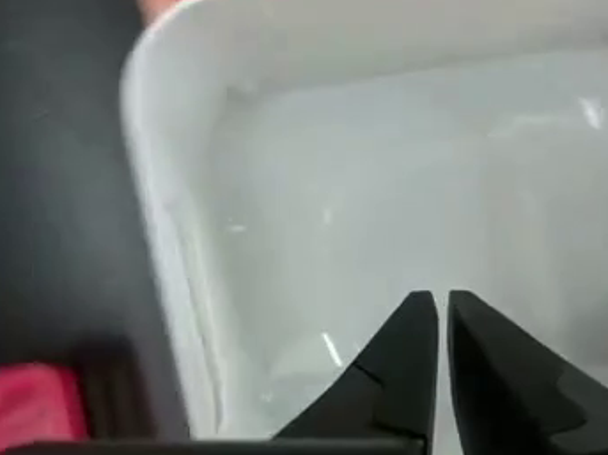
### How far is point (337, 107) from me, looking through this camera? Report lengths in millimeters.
256 millimeters

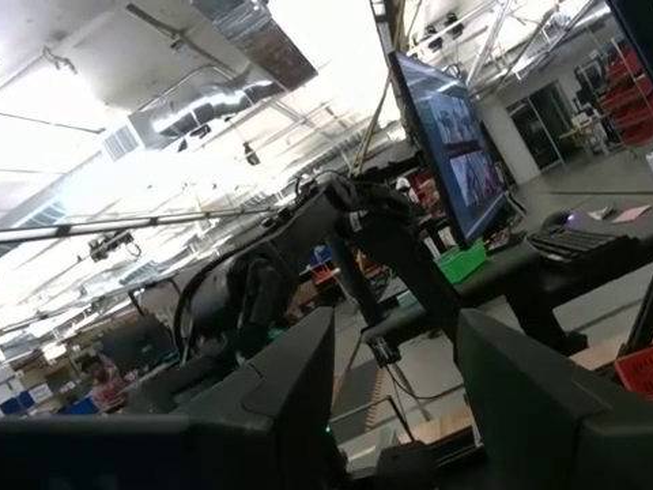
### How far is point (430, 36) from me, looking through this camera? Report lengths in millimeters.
4722 millimeters

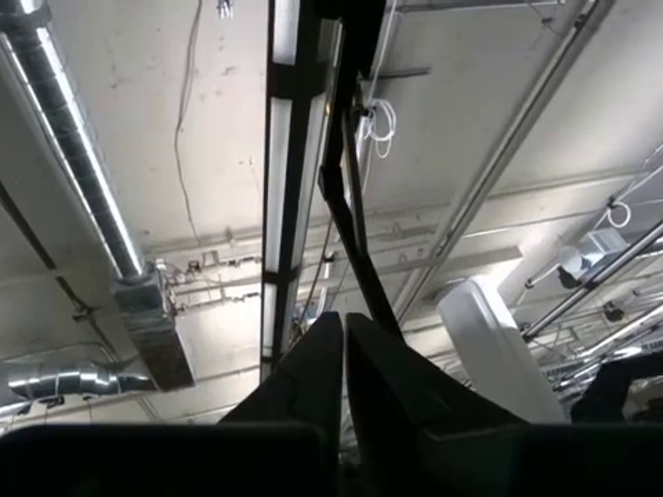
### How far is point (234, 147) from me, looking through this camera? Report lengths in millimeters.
2365 millimeters

